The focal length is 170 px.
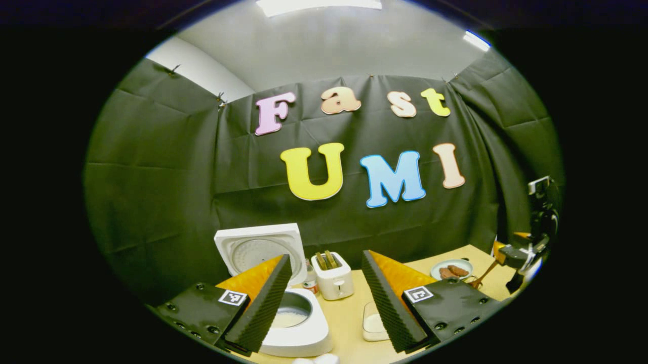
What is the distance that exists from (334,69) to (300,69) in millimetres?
563

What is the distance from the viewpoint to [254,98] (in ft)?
3.381

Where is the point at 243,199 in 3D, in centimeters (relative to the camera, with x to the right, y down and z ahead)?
(-49.5, 11.7, 90.5)

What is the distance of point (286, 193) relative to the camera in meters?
0.899

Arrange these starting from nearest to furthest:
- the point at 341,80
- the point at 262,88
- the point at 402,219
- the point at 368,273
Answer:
the point at 368,273 → the point at 402,219 → the point at 341,80 → the point at 262,88

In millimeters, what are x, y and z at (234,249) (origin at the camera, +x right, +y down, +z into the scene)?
(-250, 213, 369)

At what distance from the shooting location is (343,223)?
865 millimetres

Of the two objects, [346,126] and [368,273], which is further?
[346,126]

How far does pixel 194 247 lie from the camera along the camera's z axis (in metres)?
0.622

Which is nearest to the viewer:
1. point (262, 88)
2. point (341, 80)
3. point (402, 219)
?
point (402, 219)

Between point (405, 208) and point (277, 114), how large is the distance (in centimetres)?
105.6

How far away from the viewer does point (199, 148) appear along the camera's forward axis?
0.817m

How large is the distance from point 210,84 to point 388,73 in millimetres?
2774

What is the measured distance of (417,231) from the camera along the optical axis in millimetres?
803

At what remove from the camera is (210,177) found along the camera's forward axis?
0.907m

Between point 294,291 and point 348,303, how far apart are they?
249mm

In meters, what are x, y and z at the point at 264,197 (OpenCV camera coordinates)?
(-0.350, 0.102, 0.903)

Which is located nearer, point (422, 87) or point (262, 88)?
point (422, 87)

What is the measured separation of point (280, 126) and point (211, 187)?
0.656 metres

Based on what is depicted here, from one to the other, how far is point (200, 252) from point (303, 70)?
2.941 metres

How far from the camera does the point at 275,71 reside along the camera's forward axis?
77.44 inches

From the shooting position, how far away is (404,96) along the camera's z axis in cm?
86.8
